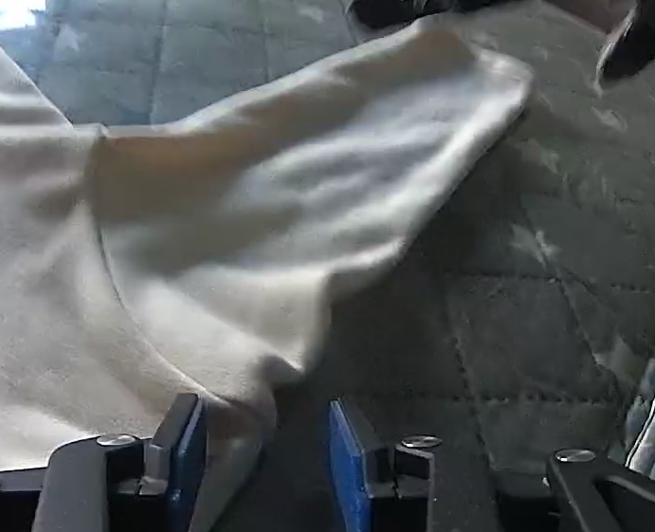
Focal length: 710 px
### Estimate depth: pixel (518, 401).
about 205 mm

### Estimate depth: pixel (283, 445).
about 169 mm

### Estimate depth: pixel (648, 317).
about 249 mm

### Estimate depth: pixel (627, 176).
about 322 mm

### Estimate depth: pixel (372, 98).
about 289 mm

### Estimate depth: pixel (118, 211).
about 221 mm

